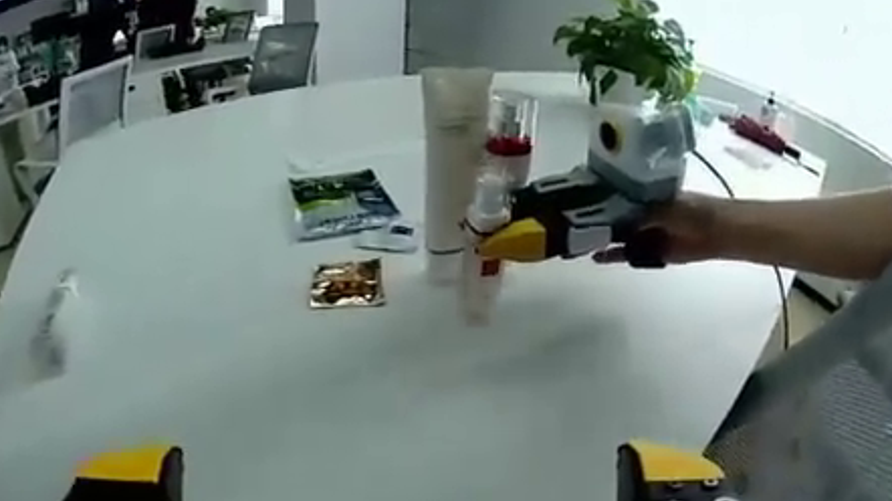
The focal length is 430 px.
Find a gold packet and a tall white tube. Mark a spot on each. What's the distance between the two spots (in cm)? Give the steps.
Gold packet: at (344, 283), depth ≈ 37.8 cm
Tall white tube: at (457, 95), depth ≈ 29.5 cm
Difference in the image plane ≈ 16.9 cm
Depth difference = 37.8 - 29.5 = 8.3 cm
Total distance = √(difference in the image plane² + depth difference²) = √(16.9² + 8.3²) = 18.8 cm
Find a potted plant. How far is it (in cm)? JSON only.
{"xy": [630, 55], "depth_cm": 85.5}
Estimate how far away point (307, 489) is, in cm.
21.9
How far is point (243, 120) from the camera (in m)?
0.841
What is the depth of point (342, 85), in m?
1.110
